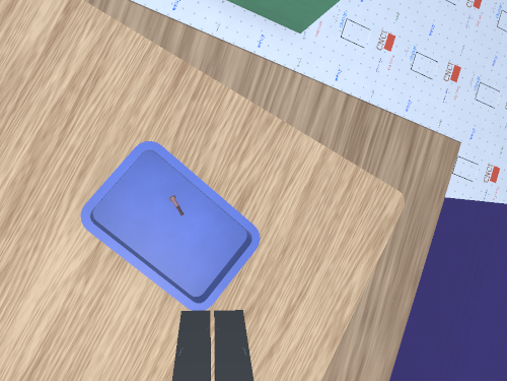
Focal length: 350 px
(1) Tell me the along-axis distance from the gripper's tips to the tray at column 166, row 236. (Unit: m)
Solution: 0.173 metres
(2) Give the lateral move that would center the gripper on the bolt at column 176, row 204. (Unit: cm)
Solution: left: 2.6 centimetres
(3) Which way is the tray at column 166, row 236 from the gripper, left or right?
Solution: left
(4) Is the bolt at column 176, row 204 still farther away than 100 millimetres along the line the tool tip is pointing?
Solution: yes
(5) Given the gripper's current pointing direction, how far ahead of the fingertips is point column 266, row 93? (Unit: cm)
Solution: 21.5 centimetres
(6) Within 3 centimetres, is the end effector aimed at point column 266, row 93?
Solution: no
